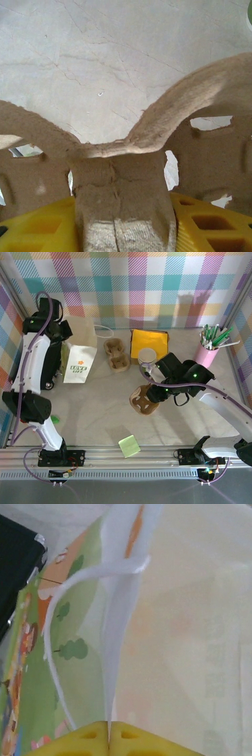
Query: What's the z-distance of pixel (6, 539) from the camera? Measure in inches. Number only.
Result: 12.6
Query: What's the distance to pixel (73, 504) from the camera position? Measure in inches. Number only.
Result: 16.9
Query: How far is pixel (0, 585) from me, looking through this camera? Measure in inches. Number only.
Result: 12.1
